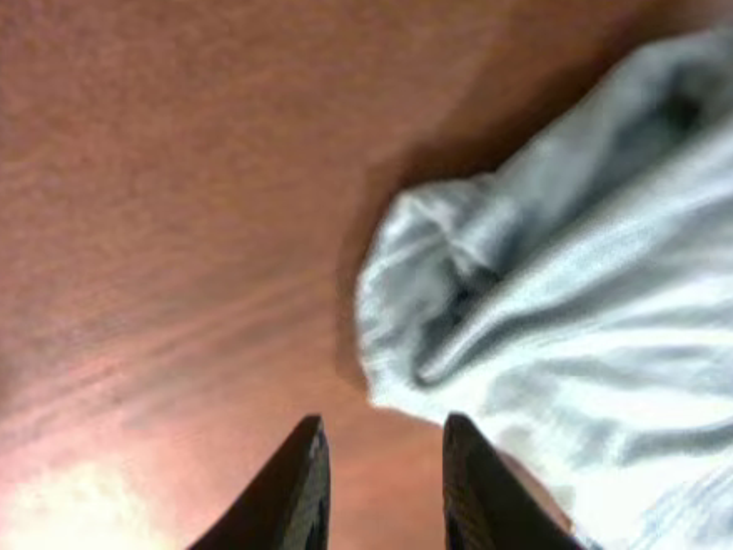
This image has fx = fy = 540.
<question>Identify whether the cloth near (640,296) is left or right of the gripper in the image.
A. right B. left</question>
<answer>A</answer>
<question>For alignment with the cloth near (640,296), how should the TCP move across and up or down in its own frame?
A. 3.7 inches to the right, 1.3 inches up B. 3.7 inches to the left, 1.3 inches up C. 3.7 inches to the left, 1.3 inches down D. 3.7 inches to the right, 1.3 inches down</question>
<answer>D</answer>
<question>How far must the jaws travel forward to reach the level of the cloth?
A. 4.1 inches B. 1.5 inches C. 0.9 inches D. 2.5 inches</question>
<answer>A</answer>
